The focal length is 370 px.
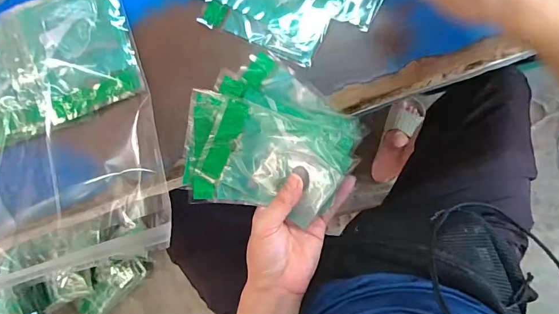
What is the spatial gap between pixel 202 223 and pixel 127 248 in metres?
0.59

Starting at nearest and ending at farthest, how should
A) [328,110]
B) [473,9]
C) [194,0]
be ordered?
[473,9] → [328,110] → [194,0]

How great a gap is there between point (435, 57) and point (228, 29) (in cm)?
21.5

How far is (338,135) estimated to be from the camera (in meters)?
0.36

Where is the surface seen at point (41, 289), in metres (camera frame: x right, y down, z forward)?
(-0.707, 0.392, 1.109)

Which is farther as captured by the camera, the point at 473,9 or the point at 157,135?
the point at 157,135

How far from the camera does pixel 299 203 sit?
1.274ft

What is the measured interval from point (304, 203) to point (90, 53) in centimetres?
28.3

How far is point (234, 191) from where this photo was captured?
16.05 inches

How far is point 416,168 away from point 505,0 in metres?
0.41

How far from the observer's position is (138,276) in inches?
45.37

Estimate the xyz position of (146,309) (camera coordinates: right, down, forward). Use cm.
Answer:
(-41.6, 47.6, 117.7)

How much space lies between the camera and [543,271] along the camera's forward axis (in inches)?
41.01

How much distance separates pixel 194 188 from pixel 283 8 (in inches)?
8.45

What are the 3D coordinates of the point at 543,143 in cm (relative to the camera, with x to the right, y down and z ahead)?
(70.2, -3.6, 100.8)

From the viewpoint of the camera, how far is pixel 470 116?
23.78 inches

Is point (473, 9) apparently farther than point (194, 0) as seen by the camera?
No

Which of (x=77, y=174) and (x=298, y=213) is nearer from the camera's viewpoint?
(x=298, y=213)

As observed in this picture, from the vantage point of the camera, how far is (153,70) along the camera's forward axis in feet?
1.34

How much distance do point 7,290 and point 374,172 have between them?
1099 millimetres

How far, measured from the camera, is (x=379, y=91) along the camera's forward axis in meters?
0.38

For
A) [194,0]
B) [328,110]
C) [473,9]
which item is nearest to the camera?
[473,9]

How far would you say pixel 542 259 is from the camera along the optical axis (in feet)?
3.41
